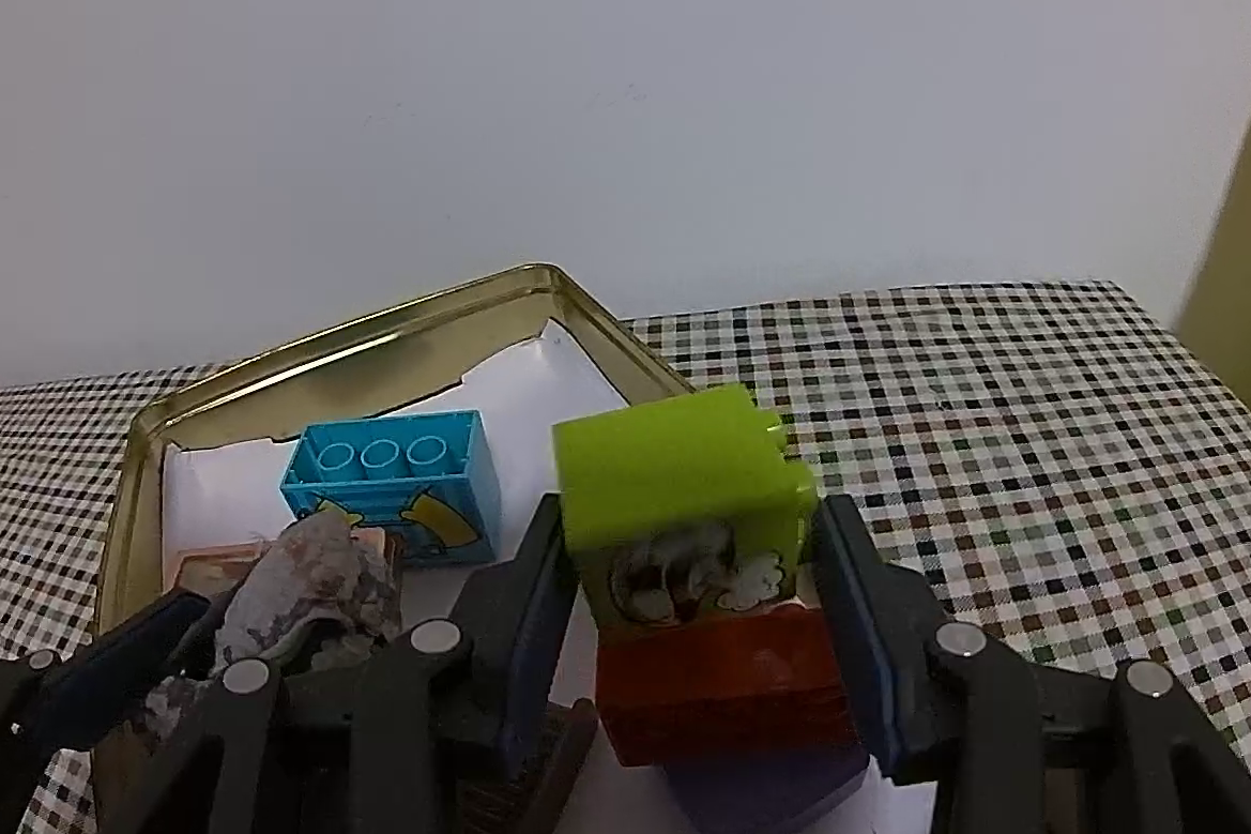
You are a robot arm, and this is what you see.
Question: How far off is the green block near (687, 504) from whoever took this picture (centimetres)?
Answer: 10.3 cm

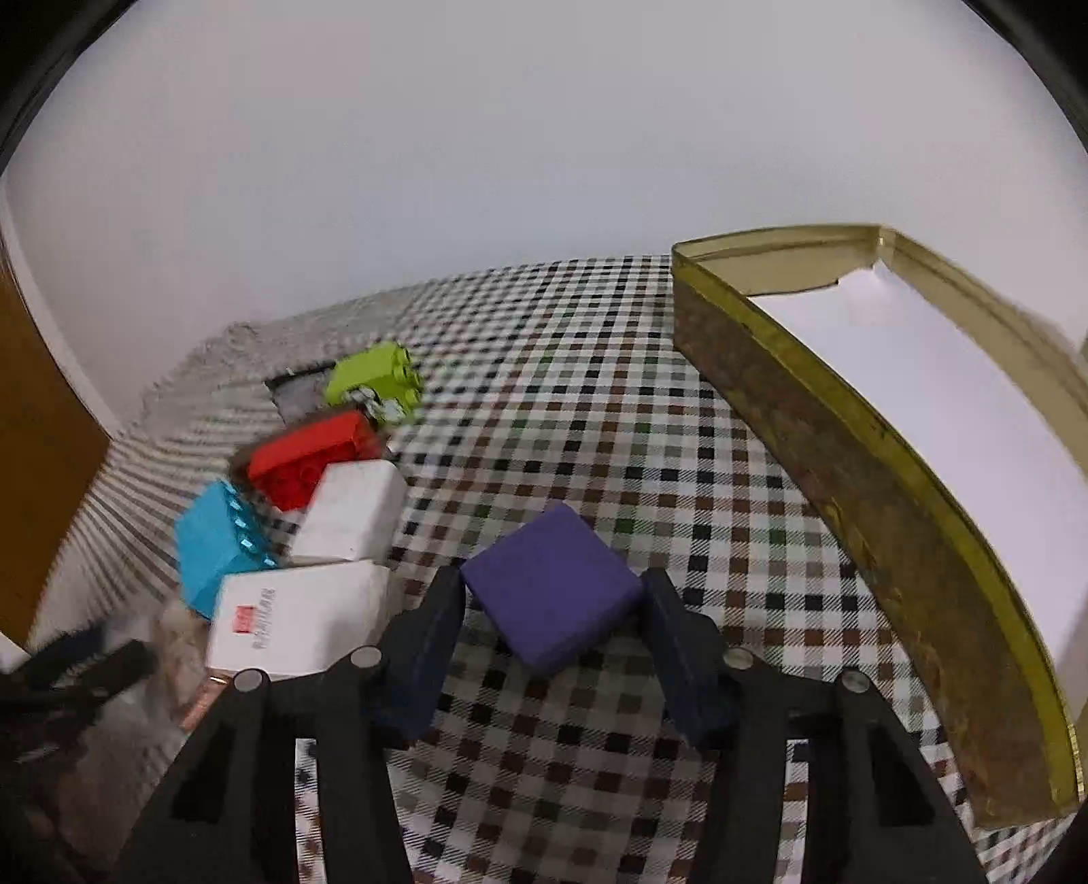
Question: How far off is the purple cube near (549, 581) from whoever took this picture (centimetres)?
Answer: 10.8 cm

